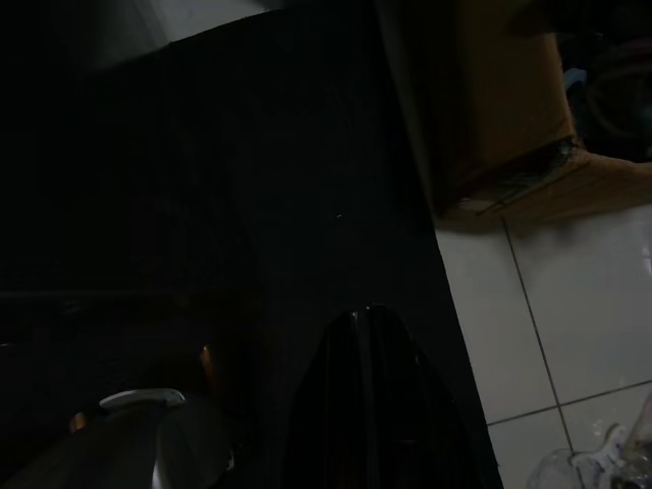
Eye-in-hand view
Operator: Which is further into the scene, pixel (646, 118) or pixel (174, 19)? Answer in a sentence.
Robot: In terms of distance to the camera, between pixel (646, 118) and pixel (174, 19) the larger belongs to pixel (174, 19).
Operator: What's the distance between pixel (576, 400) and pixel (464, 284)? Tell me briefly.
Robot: Straight-line distance, pixel (576, 400) to pixel (464, 284): 9.7 inches.
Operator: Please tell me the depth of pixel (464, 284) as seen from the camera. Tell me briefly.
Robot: The picture puts pixel (464, 284) at a depth of 24.6 inches.
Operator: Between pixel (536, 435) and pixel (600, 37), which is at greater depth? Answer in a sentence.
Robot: Seen from the camera, of pixel (536, 435) and pixel (600, 37) the further one is pixel (536, 435).
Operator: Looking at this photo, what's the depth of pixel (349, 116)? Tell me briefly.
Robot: Pixel (349, 116) is at a depth of 24.6 inches.
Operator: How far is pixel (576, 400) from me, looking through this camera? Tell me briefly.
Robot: Along the camera's viewing axis, pixel (576, 400) is 24.5 inches out.
